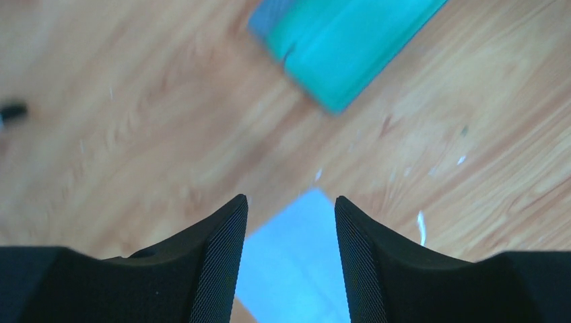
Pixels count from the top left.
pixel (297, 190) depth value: 274mm
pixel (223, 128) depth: 276mm
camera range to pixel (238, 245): 125mm
